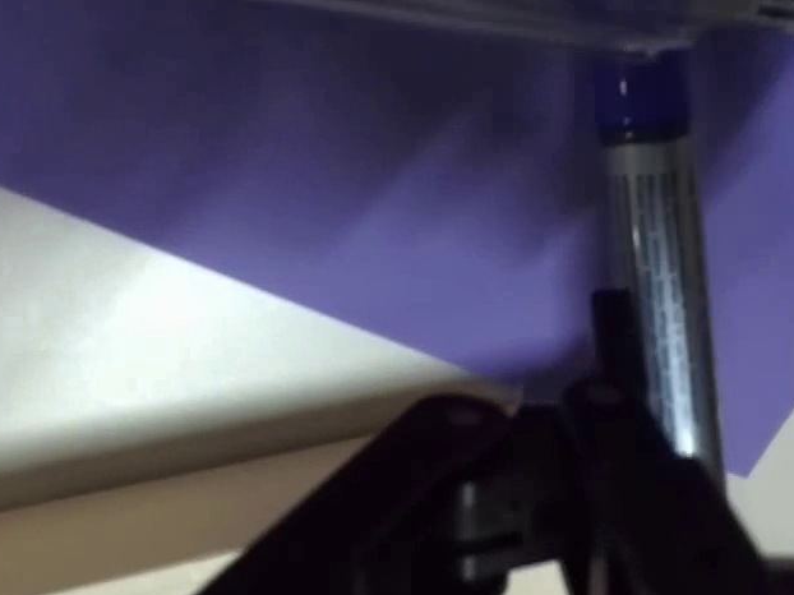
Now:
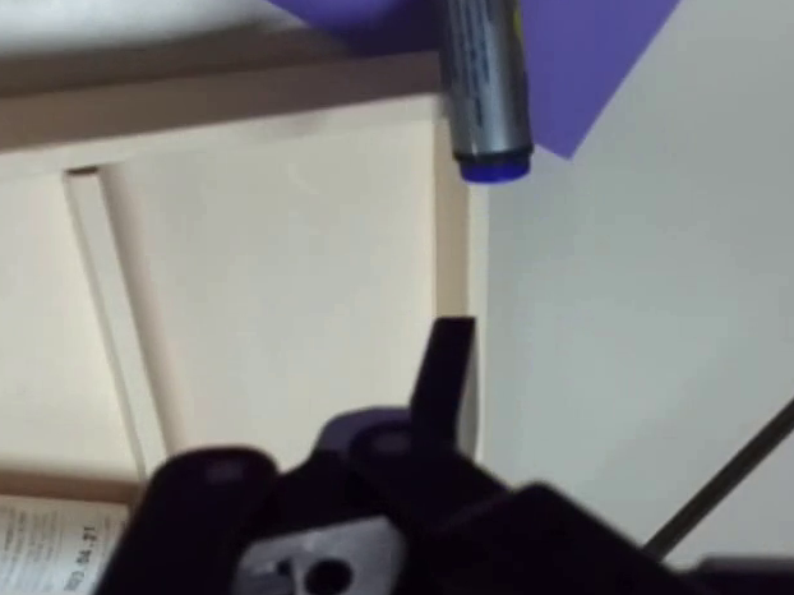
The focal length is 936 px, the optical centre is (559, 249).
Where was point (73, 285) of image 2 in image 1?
out of view
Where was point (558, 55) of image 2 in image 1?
[736, 376]
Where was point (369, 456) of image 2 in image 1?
on the gripper
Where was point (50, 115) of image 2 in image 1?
[221, 499]
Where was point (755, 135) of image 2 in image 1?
out of view
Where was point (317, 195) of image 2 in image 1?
hidden
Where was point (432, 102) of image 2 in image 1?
hidden
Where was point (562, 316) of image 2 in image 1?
out of view
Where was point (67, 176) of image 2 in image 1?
hidden
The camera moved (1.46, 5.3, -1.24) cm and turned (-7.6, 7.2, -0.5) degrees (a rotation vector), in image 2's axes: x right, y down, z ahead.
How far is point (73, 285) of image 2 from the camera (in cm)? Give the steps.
Match in image 1: out of view, so can't triangulate
Depth ≈ 22.6 cm
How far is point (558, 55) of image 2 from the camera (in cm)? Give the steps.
Match in image 1: (736, 376)
Lens distortion: small
With the camera's turn undone = (736, 376) rotated by (7.6, -7.2, 0.5) degrees = (615, 251)
Parallax in y = 251 − 55 = 196 px
Pixels from centre = 251 − 249 = 2 px
Depth = (focal length × move down − pixels from centre × move ahead) ÷ parallax = (936 × 5.3 − 2 × (-1.24)) ÷ 196 = (4960.8 − (-2.48)) ÷ 196 = 4963.28 ÷ 196 = 25.3 cm
